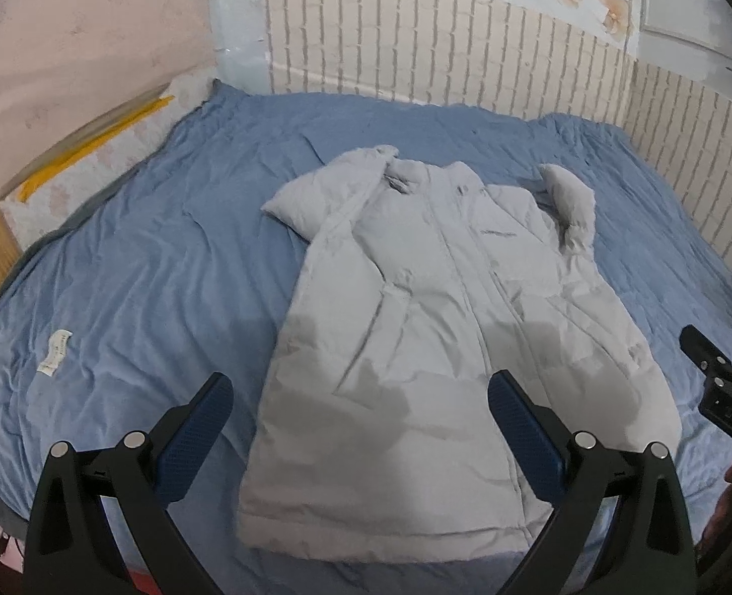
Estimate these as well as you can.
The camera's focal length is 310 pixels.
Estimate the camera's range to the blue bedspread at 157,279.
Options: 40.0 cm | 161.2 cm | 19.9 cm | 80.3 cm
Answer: 40.0 cm
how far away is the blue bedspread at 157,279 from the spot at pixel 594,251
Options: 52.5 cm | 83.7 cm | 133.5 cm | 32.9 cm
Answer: 83.7 cm
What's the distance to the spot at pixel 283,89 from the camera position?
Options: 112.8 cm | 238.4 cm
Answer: 112.8 cm
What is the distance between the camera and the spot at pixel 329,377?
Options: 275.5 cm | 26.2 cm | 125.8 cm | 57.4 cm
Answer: 26.2 cm
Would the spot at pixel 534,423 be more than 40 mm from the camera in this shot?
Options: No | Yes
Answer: Yes
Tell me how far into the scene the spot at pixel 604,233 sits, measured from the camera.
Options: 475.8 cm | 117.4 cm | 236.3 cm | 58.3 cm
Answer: 58.3 cm
